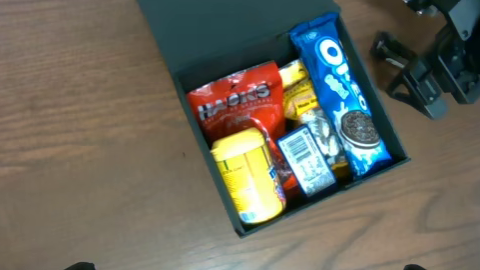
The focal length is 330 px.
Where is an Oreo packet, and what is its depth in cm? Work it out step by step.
Location: (314, 34)
Edges: (312, 21), (370, 170)
Size in the image = √((370 − 312)² + (170 − 21)²) = 160 px
Real size ≈ 17.0 cm
Distance from the camera = focal length × real size / size in the image = 330 × 17.0 / 160 = 35.1 cm
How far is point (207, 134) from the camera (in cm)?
38.1
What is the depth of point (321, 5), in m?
0.36
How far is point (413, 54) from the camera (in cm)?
42.0
